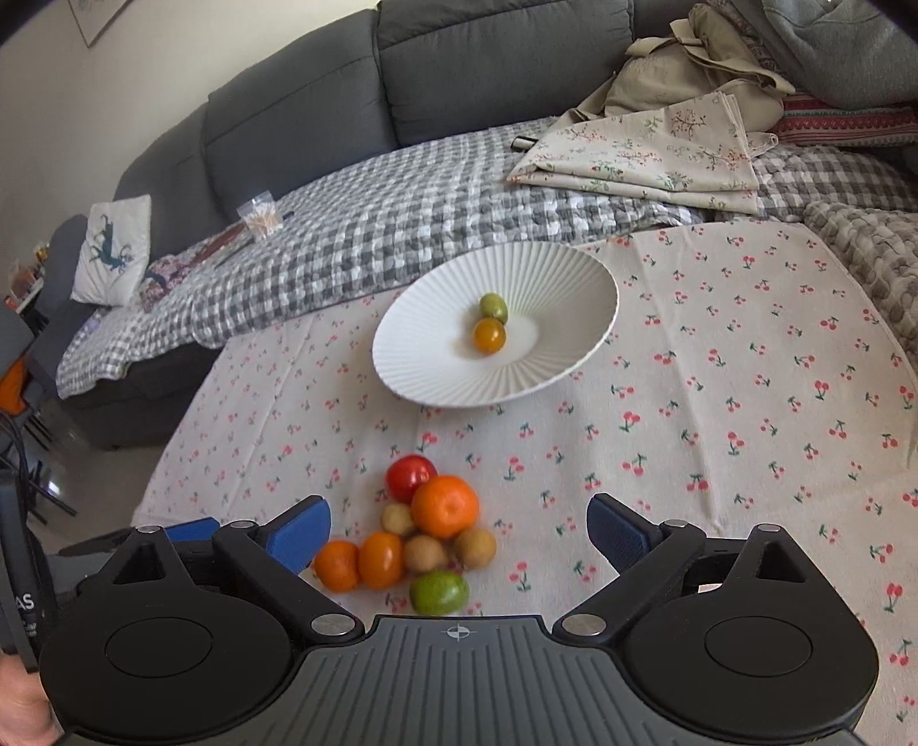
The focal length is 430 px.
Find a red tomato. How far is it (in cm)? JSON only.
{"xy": [409, 472], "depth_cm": 28.4}
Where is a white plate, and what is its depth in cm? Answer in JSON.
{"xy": [559, 294], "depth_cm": 37.1}
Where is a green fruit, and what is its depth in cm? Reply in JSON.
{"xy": [438, 594], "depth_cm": 22.5}
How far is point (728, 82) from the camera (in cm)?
37.5
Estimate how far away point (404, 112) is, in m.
0.815
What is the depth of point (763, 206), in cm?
35.2
